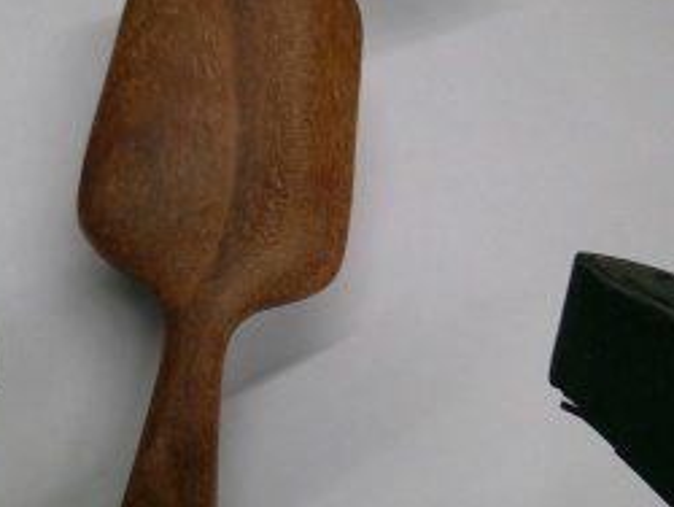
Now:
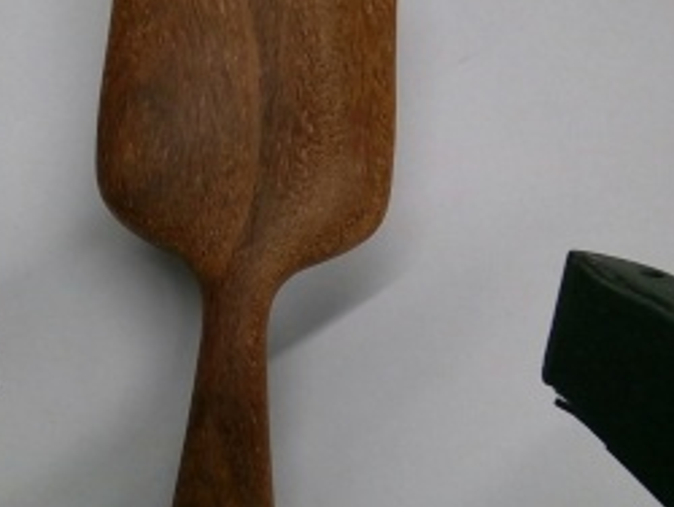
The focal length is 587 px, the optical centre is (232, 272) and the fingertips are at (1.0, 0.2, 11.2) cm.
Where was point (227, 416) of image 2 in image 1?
[179, 440]
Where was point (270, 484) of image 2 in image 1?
out of view
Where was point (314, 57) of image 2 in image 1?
[286, 125]
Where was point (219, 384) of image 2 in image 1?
[174, 408]
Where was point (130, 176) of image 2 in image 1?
[110, 206]
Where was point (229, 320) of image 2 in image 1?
[189, 348]
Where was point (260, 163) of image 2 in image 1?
[231, 207]
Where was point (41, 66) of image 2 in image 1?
[33, 111]
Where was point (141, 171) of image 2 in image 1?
[121, 202]
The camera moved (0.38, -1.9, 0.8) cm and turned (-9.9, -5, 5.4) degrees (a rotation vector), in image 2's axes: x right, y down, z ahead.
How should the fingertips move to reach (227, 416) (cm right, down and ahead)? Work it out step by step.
Match in image 1: (179, 440)
Lens distortion: small
Without the rotation = (179, 440) rotated by (9.9, 5, -5.4) degrees = (242, 336)
Disparity in y = 336 - 416 = -80 px
Pixels from centre = 336 - 272 = 64 px
Depth = (focal length * move down - pixels from centre * move ahead) / disparity = (587 * (-1.9) - 64 * 0.8) / (-80) = (-1115.3 - 51.2) / (-80) = -1166.5 / (-80) = 14.6 cm
Right of the camera = (x - centre x) * depth / focal length = (227 - 232) * 14.6 / 587 = -0.1 cm
Down from the camera = (y - centre y) * depth / focal length = (416 - 272) * 14.6 / 587 = 3.6 cm
Offset = (right, down, depth) - fingertips = (-0.1, 3.6, 14.6) - (1.0, 0.2, 11.2) = (-1.1, 3.4, 3.4) cm
Between the fingers? no
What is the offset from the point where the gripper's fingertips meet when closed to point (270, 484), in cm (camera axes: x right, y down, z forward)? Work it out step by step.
Match in image 1: out of view, so can't triangulate
Estimated depth: about 14.5 cm
Right of the camera = (x - centre x) * depth / focal length = (270 - 232) * 14.5 / 587 = 0.9 cm
Down from the camera = (y - centre y) * depth / focal length = (484 - 272) * 14.5 / 587 = 5.2 cm
Offset = (right, down, depth) - fingertips = (0.9, 5.2, 14.5) - (1.0, 0.2, 11.2) = (-0.1, 5.0, 3.3) cm
Between the fingers? no
